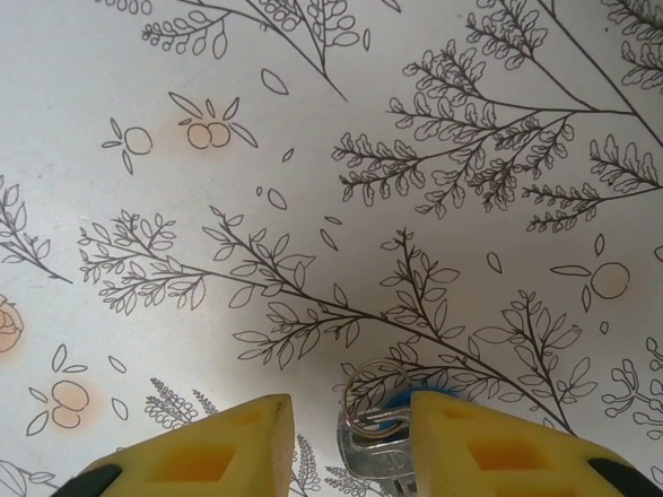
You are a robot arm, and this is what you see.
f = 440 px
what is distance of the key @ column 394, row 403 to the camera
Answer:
10.8 cm
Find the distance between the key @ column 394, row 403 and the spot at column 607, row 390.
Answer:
5.3 cm
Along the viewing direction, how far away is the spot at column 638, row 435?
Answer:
11.0 cm
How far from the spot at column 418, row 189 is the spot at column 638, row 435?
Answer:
8.7 cm
